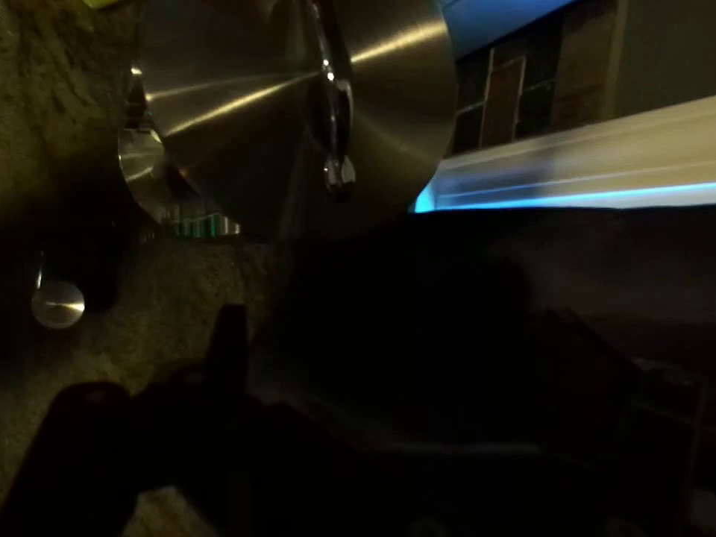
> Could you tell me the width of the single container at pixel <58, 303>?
4.6 centimetres
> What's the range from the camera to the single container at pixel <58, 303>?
49.0 centimetres
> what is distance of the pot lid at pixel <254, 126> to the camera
29.0 centimetres
